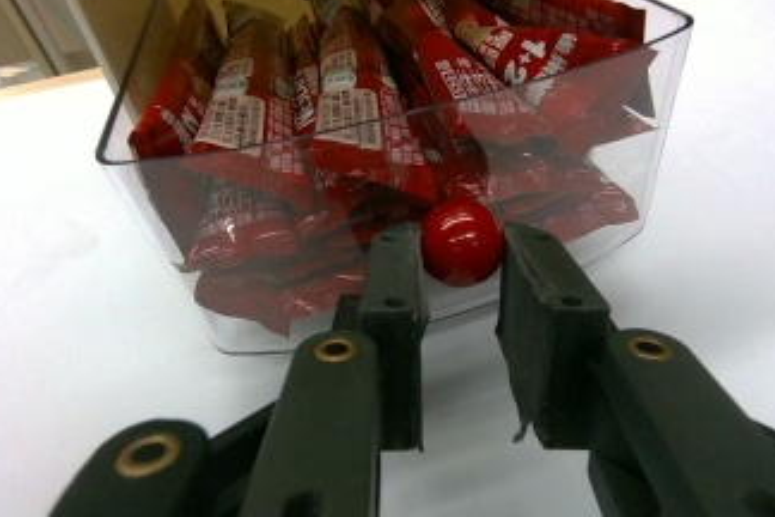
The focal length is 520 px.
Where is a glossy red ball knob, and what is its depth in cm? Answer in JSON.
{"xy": [460, 240], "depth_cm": 9.3}
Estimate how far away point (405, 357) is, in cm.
7.3
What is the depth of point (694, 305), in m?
0.154
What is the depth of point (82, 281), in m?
0.191
